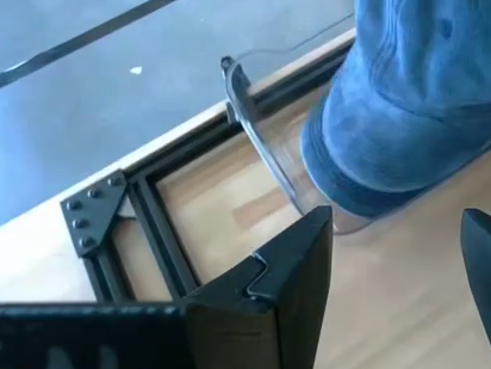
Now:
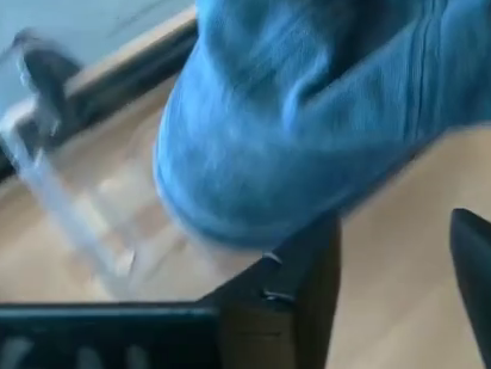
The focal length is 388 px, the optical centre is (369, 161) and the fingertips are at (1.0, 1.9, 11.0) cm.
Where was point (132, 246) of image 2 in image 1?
[293, 199]
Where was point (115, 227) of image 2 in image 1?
[282, 184]
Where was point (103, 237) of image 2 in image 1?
[272, 191]
